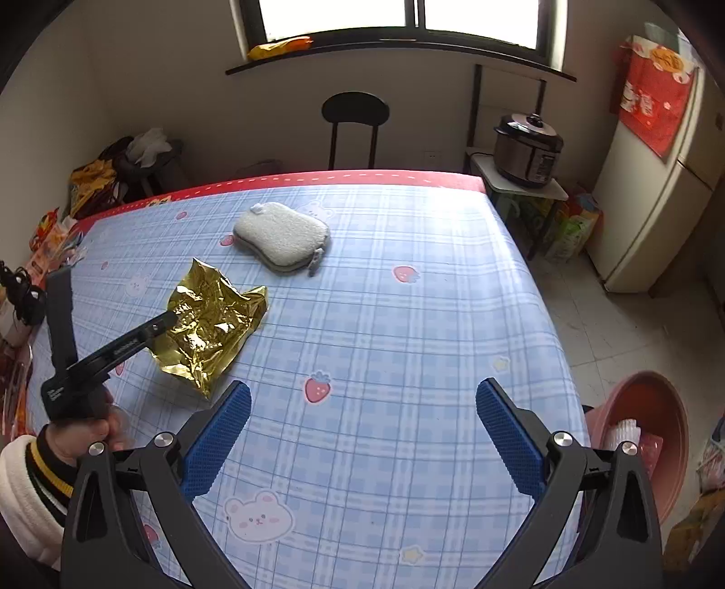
Prompt: i need the depth for the crumpled gold foil wrapper near (212, 326)
Measure in millimetres.
Response: 265

Prompt: i need the depth for the counter near (408, 317)
Measure in millimetres.
Response: 286

Prompt: i need the depth for the grey oblong pouch near (281, 236)
Measure in millimetres.
Response: 347

Prompt: i need the depth for the point at (212, 325)
Measure in millimetres.
Response: 266

Prompt: i need the depth for the point at (360, 533)
Measure in millimetres.
Response: 172

Prompt: i need the depth for the point at (150, 223)
Measure in millimetres.
Response: 465

Prompt: What depth does the camera see the point at (125, 279) at in millimetres?
Response: 373

